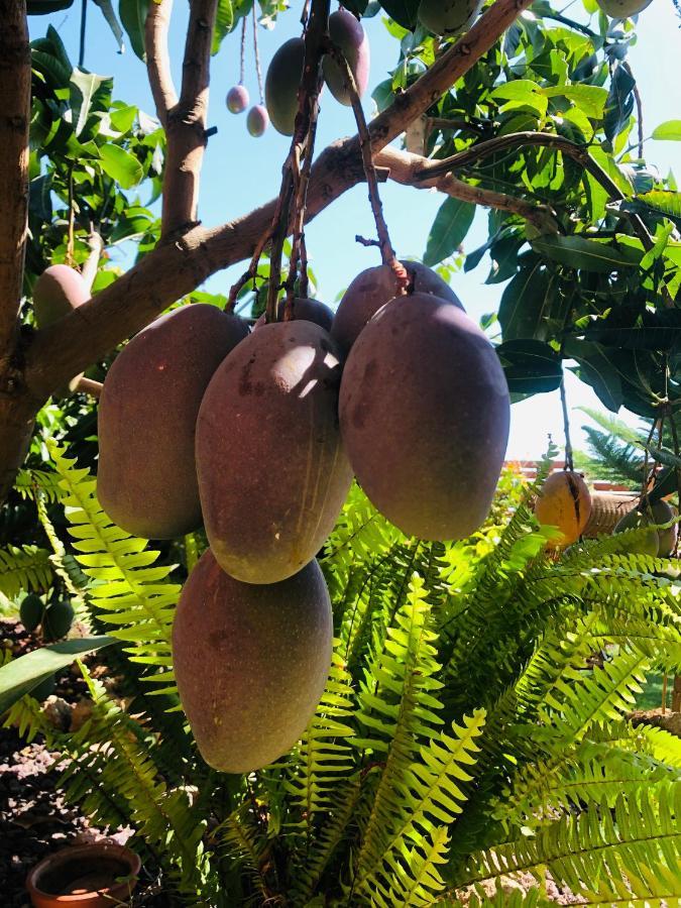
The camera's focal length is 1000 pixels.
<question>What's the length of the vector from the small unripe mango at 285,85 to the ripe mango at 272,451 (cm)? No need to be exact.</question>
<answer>Estimated: 47 cm.</answer>
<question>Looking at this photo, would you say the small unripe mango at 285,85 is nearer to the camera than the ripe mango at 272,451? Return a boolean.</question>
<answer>False</answer>
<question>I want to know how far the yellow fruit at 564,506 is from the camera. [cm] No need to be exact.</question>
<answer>Roughly 134 cm.</answer>
